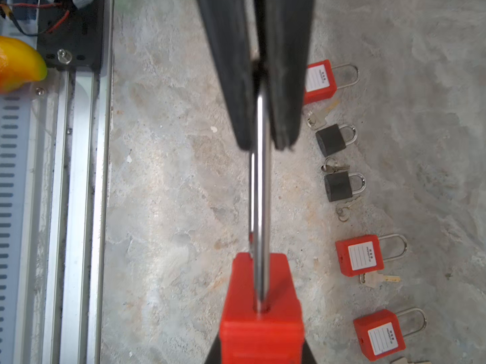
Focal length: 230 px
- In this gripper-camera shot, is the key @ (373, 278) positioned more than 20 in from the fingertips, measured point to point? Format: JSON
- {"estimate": false}
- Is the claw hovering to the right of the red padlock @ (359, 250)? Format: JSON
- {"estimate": false}
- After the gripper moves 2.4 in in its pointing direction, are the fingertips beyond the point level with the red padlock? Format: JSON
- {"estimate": false}
